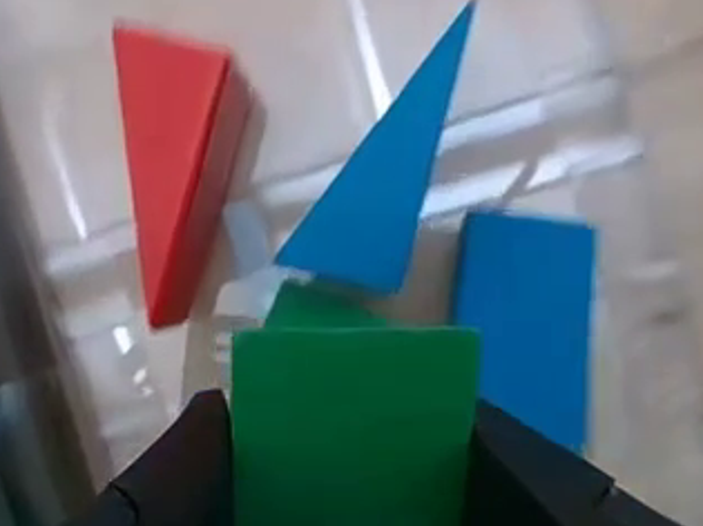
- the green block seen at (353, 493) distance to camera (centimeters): 8.8
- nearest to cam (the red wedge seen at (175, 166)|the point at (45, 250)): red wedge seen at (175, 166)
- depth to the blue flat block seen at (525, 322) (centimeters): 16.2
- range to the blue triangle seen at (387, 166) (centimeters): 14.6
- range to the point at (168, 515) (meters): 0.066
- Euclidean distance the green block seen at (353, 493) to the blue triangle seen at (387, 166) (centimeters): 7.5
